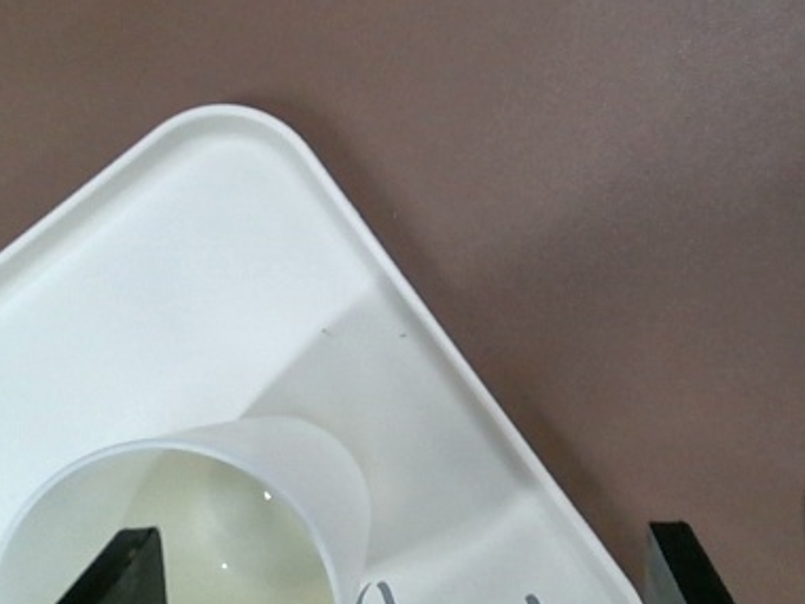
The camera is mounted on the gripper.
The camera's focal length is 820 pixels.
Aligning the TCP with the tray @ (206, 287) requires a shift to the left.
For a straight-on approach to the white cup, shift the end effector 5.2 centimeters to the left and 4.2 centimeters down.
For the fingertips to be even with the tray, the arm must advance 9.4 centimeters.
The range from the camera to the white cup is 24.8 centimeters.
